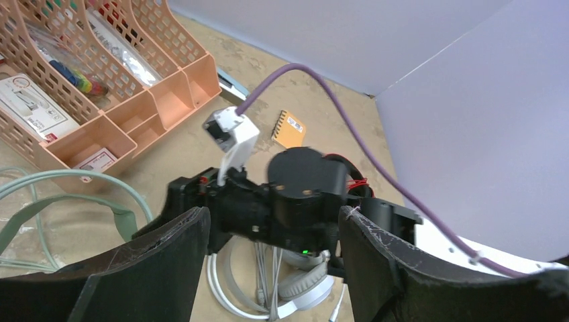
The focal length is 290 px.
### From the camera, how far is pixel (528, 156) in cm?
~70.8cm

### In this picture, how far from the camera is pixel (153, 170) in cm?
~49.5cm

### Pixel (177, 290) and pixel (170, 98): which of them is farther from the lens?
Pixel (170, 98)

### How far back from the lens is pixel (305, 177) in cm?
~23.4cm

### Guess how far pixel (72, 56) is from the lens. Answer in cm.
~45.1cm

